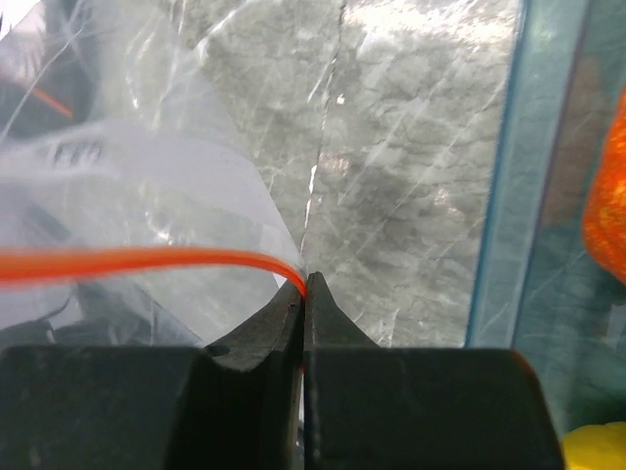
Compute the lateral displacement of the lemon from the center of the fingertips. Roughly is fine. right by 0.12 metres
